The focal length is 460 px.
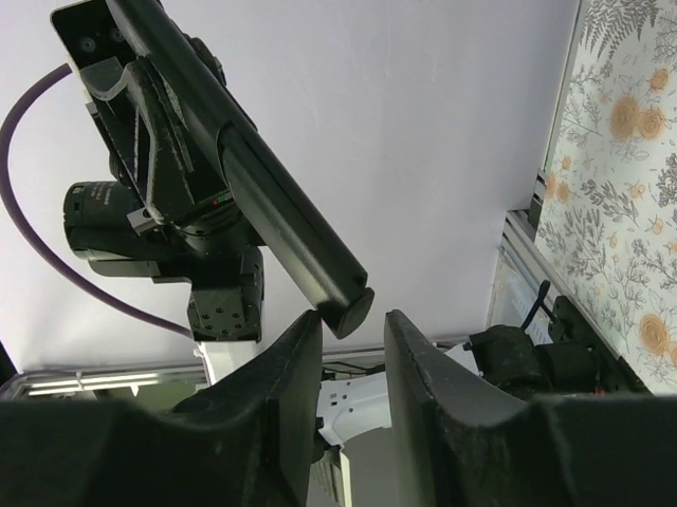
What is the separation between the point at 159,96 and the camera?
0.536 ft

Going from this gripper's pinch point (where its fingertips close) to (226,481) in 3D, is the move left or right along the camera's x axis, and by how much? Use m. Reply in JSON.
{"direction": "left", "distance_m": 0.018}

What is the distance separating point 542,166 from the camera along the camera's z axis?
2.302ft

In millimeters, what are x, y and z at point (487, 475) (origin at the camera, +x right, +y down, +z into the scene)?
(15, 22, 44)

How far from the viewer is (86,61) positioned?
0.274 metres

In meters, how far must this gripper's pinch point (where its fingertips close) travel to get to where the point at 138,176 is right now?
0.137

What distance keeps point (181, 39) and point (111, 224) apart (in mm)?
187

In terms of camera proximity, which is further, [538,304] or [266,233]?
[538,304]

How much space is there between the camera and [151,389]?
3.055ft

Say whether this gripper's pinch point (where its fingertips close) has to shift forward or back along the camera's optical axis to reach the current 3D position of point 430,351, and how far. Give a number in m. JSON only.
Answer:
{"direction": "back", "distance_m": 0.048}

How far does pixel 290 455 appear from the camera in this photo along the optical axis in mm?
80

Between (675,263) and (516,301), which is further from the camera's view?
(516,301)

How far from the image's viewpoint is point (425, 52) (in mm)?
620

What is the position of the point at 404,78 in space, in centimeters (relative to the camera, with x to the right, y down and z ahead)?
(9.3, -24.5, 63.9)

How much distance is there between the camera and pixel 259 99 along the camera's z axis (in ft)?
2.117

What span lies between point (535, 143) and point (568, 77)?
0.454 ft

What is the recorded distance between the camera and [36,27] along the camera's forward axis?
577 millimetres

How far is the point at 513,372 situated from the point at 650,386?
130 mm

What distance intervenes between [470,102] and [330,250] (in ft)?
2.005

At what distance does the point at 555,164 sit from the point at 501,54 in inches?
6.76

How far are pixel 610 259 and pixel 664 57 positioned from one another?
20.7cm

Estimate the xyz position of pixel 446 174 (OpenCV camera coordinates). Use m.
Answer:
(0.174, -0.126, 0.725)

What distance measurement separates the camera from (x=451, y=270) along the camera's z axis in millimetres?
833

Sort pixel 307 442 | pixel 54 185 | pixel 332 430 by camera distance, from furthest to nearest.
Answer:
pixel 54 185, pixel 332 430, pixel 307 442

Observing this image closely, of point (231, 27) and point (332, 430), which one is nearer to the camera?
point (332, 430)

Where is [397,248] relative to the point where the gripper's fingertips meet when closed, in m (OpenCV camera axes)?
(0.098, -0.028, 0.648)

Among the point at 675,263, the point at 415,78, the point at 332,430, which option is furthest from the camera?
the point at 415,78
